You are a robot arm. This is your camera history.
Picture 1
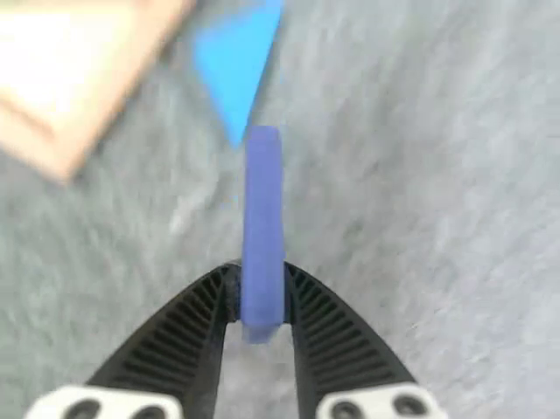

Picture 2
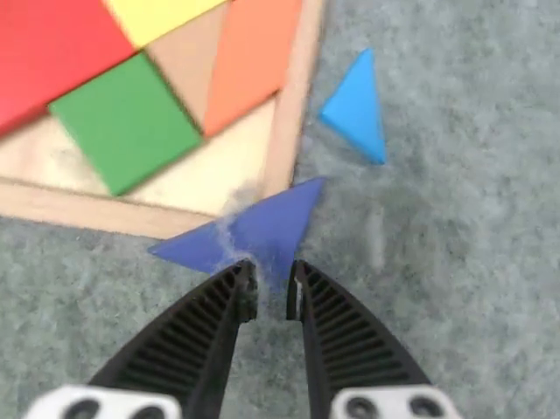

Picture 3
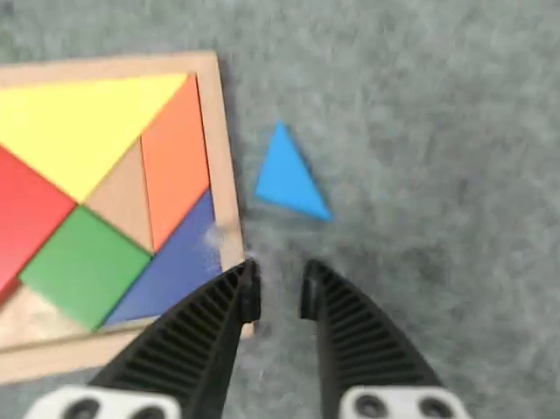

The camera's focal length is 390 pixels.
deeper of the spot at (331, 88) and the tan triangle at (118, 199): the spot at (331, 88)
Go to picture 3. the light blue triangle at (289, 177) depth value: 6.7 in
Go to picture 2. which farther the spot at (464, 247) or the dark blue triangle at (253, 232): the spot at (464, 247)
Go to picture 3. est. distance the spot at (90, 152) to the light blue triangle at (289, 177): 3.2 in
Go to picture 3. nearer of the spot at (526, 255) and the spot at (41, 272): the spot at (41, 272)
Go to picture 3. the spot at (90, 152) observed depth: 6.4 in
